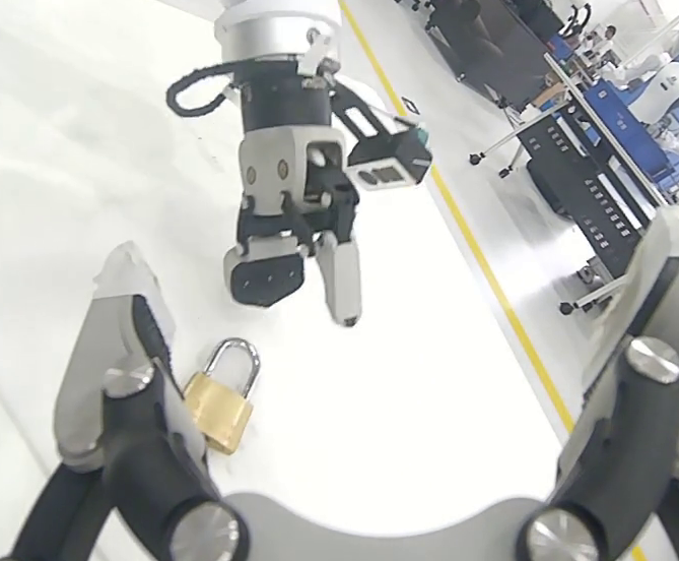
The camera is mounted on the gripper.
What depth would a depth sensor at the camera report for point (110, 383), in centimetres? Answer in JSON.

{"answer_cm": 8.8}

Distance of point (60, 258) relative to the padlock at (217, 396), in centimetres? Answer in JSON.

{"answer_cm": 13.2}

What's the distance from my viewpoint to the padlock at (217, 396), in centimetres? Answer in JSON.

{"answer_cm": 32.3}

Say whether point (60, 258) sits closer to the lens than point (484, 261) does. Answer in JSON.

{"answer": true}

